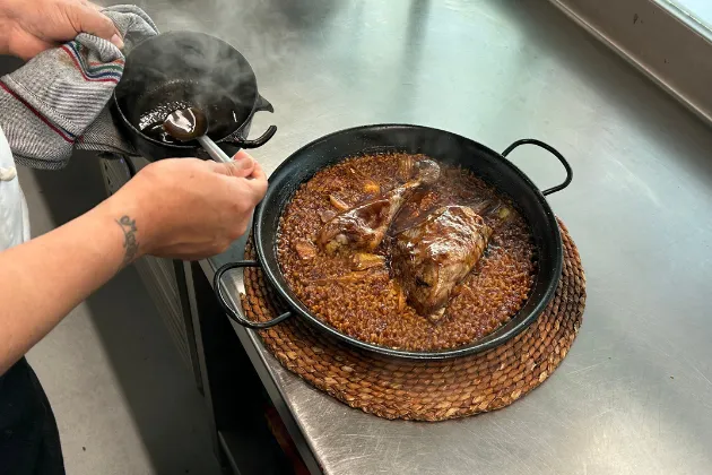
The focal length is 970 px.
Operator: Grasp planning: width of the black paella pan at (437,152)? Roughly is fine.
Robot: around 34 cm
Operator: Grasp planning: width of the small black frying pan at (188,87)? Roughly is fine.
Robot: around 18 cm
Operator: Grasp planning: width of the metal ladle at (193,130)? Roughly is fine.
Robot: around 4 cm
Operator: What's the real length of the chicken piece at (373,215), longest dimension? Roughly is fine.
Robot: around 15 cm
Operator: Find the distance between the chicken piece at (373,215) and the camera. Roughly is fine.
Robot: around 107 cm
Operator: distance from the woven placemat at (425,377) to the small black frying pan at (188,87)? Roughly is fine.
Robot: around 44 cm
